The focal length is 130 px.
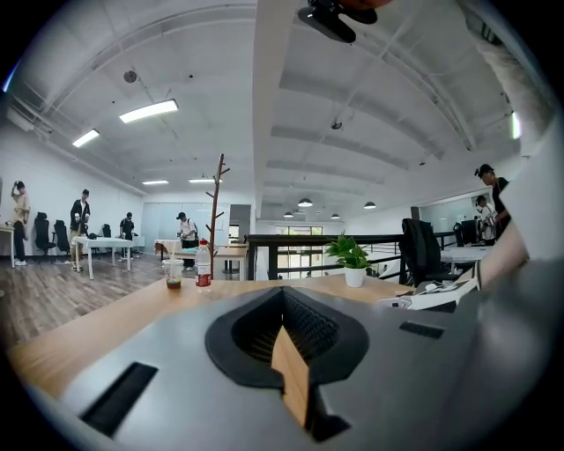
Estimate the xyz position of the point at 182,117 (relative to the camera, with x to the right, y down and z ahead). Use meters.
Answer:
(-2.358, -2.537, 2.223)

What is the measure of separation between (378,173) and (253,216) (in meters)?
5.80

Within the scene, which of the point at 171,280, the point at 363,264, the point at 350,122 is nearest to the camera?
the point at 171,280

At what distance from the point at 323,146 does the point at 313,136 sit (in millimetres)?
536

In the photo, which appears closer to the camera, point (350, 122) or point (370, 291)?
point (370, 291)

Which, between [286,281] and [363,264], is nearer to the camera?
[363,264]

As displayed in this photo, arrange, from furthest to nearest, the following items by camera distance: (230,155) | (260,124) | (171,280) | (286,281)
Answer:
(230,155)
(260,124)
(286,281)
(171,280)

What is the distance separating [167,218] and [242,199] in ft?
10.93

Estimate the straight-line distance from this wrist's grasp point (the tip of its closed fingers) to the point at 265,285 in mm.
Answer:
605

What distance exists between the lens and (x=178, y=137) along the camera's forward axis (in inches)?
110.12

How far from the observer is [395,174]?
469.3cm

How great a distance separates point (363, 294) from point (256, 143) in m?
1.84

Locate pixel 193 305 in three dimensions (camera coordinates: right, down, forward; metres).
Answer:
(-0.308, 0.284, 0.372)

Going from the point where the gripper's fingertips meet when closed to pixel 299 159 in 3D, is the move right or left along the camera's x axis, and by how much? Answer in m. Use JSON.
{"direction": "right", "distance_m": 0.593}

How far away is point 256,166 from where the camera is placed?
2.15 meters

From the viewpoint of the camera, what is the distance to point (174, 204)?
4710 mm

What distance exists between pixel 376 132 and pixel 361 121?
66.7 centimetres

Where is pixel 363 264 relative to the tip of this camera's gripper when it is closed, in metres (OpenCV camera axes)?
(0.393, 0.149, 0.473)

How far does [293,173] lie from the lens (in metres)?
5.05

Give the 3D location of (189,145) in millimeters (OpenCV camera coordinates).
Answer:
(-2839, -2415, 3289)

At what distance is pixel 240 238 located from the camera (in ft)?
18.58

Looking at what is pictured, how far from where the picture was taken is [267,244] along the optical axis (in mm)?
897

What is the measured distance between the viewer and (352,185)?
5.87 metres

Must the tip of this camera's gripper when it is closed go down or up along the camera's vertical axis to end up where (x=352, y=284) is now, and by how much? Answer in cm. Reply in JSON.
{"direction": "down", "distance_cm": 24.7}

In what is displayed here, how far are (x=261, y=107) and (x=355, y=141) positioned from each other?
11.668ft

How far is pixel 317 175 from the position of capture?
17.057 ft
